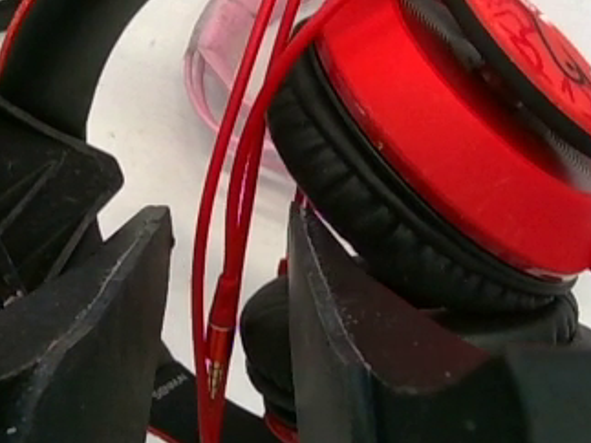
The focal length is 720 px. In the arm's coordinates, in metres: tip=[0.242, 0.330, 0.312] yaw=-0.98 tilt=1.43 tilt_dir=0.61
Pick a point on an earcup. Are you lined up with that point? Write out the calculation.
Earcup: pixel (412, 249)
Spot straight below the gripper: (259, 291)
Gap right in the picture ≈ 0.037 m
Gap up in the picture ≈ -0.006 m (as if seen from straight overhead; perspective puts the point's pixel above the landing spot)
Picture right, in the arm's axes = (cos(yaw), sin(yaw)) = (cos(-0.98), sin(-0.98)) = (0.557, -0.830)
Picture up, in the arm's axes = (-sin(yaw), cos(yaw)) = (0.830, 0.557)
Move = gap right * picture right + gap up * picture up = 0.037 * (0.557, -0.830) + (-0.006) * (0.830, 0.557) = (0.016, -0.034) m
New position = tip + move = (0.242, 0.330) + (0.016, -0.034) = (0.258, 0.296) m
Distance to move = sqrt(0.016^2 + (-0.034)^2) = 0.038 m
Lined up (within 0.02 m)? 0.038 >= 0.02, so no
